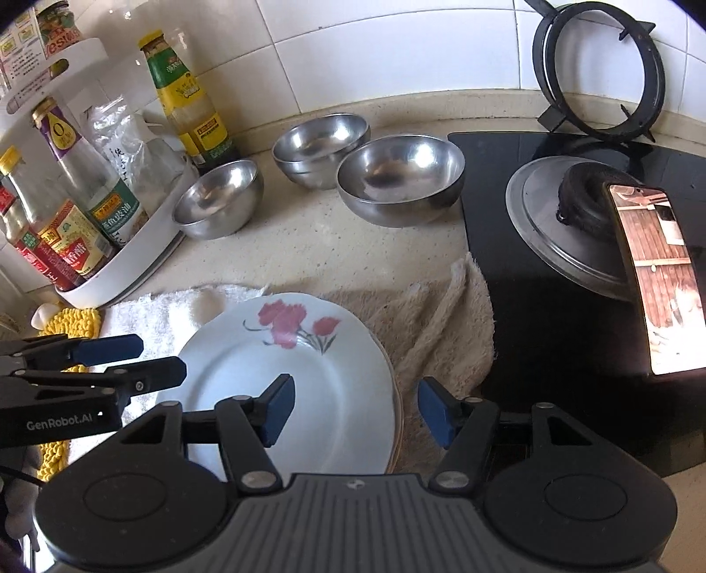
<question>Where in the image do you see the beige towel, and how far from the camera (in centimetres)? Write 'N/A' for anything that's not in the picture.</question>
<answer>(441,326), 21 centimeters</answer>
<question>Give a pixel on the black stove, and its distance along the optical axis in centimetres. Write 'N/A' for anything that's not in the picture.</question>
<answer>(574,309), 20 centimeters</answer>
